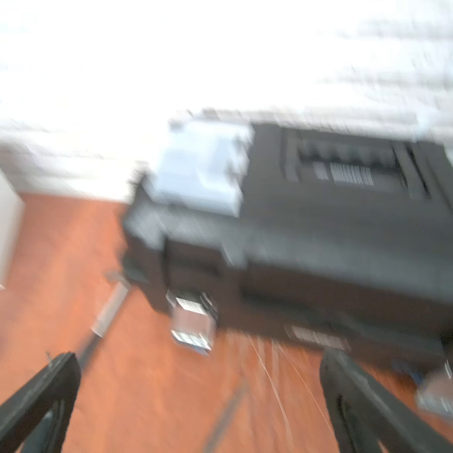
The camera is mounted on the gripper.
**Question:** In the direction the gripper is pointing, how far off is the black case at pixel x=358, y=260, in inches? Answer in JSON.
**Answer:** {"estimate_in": 3.9}

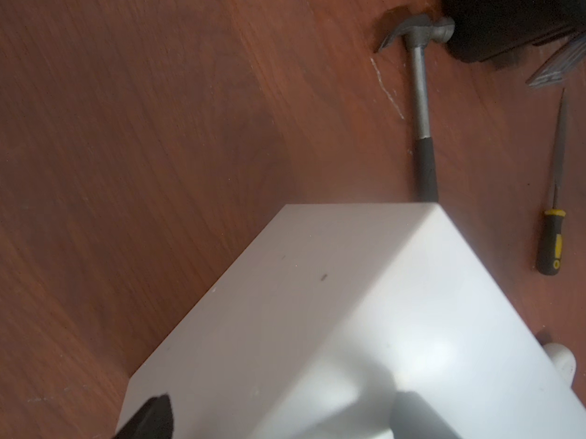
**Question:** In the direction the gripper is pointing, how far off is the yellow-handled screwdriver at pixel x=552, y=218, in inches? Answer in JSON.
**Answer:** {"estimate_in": 8.7}

